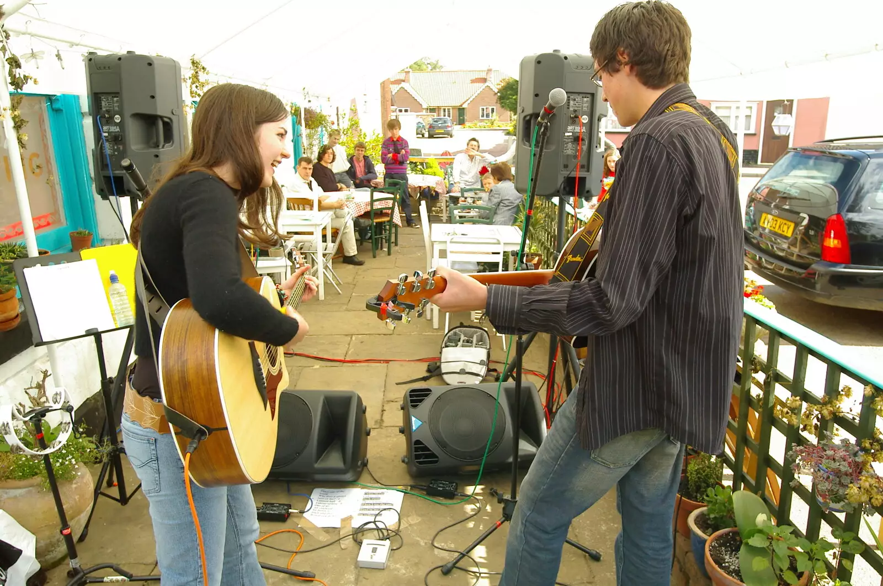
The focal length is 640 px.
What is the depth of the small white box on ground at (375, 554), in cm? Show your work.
Edges: (358, 554), (388, 554)
True size across the line of sight ≈ 12.2 cm
Apparent size = 388 - 358 = 30 px
Distance = focal length × true size / apparent size = 640 × 12.2 / 30 = 260.3 cm
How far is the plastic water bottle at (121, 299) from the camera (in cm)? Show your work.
Edges: (112, 270), (123, 327)
True size across the line of sight ≈ 24.1 cm
Apparent size = √((123 - 112)² + (327 - 270)²) = 58 px
Distance = focal length × true size / apparent size = 640 × 24.1 / 58 = 265.9 cm
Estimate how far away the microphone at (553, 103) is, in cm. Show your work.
Edges: (559, 87), (544, 122)
True size across the line of sight ≈ 12.8 cm
Apparent size = √((559 - 544)² + (122 - 87)²) = 38 px
Distance = focal length × true size / apparent size = 640 × 12.8 / 38 = 215.6 cm
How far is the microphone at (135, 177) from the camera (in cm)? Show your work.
Edges: (123, 159), (147, 197)
True size across the line of sight ≈ 15.6 cm
Apparent size = √((147 - 123)² + (197 - 159)²) = 45 px
Distance = focal length × true size / apparent size = 640 × 15.6 / 45 = 221.9 cm
